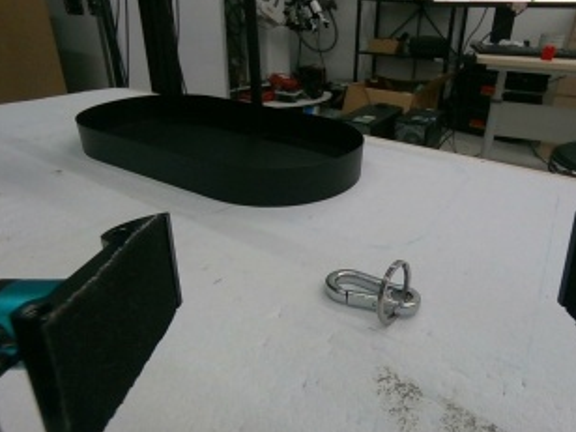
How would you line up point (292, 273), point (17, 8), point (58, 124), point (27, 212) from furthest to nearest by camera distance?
point (17, 8) → point (58, 124) → point (27, 212) → point (292, 273)

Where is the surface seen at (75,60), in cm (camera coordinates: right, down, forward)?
(-107.0, -78.9, 215.3)

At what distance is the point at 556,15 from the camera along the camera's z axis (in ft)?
7.62

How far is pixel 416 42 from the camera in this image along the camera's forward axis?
2.78m

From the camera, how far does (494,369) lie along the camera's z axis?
159 mm

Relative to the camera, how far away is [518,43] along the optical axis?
4.851 ft

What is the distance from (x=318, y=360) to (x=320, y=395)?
0.058 feet

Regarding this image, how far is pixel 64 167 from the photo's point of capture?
0.37 meters

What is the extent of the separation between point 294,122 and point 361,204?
160 mm

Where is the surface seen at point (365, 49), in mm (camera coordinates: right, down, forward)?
(598, -1273, 3051)

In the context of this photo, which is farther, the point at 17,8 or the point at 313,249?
the point at 17,8

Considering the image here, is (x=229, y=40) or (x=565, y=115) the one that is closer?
(x=565, y=115)

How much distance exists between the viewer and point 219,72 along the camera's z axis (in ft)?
8.20

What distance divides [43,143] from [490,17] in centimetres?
300.2

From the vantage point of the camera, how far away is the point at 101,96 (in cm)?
64.4

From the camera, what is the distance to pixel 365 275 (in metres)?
0.21

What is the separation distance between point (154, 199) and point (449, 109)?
2723 millimetres

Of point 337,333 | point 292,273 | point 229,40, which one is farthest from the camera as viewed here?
point 229,40

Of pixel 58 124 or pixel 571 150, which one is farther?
pixel 571 150

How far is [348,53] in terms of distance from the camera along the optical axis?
126.67 inches

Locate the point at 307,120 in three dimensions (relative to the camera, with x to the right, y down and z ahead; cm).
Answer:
(2.1, -9.6, 41.1)

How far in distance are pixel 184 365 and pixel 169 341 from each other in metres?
0.02

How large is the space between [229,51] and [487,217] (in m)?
2.85
